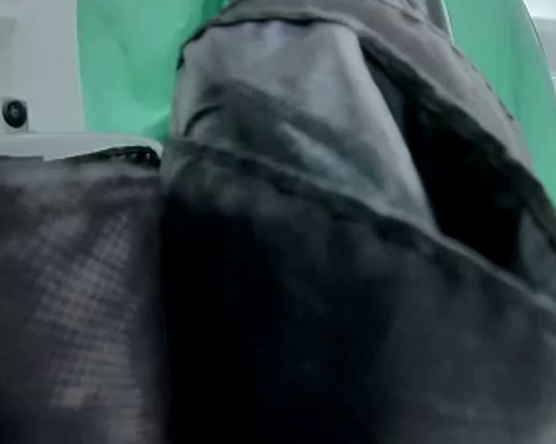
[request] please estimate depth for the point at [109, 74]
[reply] 18.6 centimetres
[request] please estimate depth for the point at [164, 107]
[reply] 19.2 centimetres
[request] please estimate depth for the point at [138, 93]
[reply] 18.8 centimetres
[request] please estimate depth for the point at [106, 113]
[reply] 18.5 centimetres
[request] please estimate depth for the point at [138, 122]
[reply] 18.7 centimetres
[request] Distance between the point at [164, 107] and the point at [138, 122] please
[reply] 2.1 centimetres
